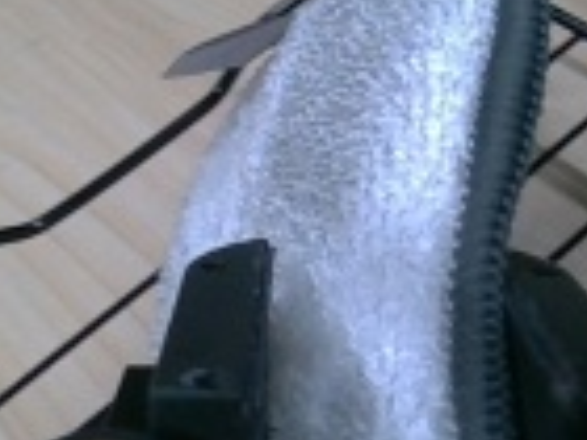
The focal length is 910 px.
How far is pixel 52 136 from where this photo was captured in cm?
26.3

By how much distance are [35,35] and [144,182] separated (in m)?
0.079

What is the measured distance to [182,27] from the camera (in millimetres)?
281

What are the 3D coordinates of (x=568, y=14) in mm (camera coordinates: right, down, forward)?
(69, -52, 232)

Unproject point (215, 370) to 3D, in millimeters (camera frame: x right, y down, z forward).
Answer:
(-6, 13, 75)

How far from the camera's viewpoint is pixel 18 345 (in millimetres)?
222

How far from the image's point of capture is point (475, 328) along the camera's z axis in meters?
0.083

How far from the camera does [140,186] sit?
0.245 m

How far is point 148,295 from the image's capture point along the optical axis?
222mm

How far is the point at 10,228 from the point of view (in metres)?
0.245

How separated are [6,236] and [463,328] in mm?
186

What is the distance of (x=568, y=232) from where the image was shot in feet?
0.696

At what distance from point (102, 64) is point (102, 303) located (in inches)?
3.41

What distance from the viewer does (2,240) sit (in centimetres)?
24.4

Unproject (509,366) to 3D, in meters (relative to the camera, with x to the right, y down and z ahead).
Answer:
(0.020, 0.013, 0.083)
